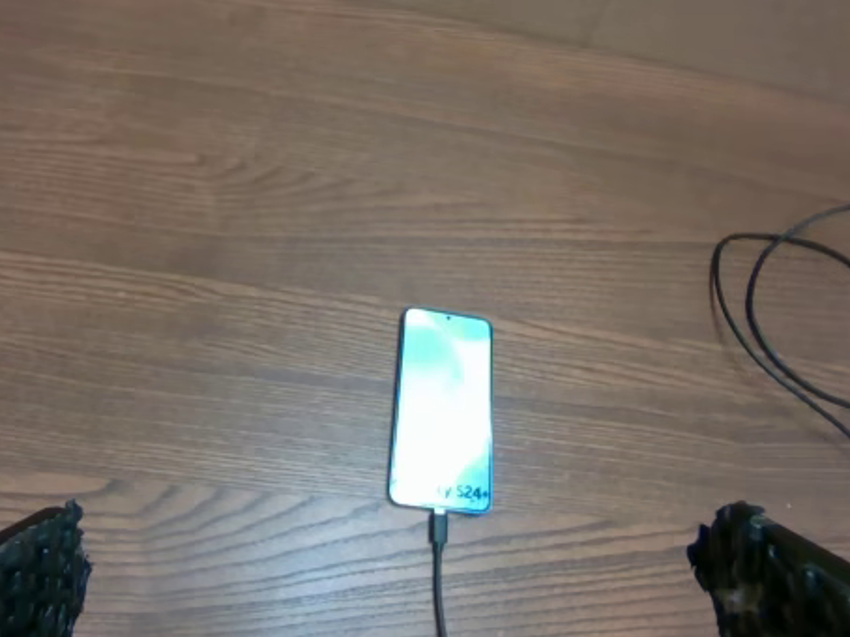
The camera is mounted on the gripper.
The distance separating the phone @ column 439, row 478 from the fingertips is 360 millimeters.
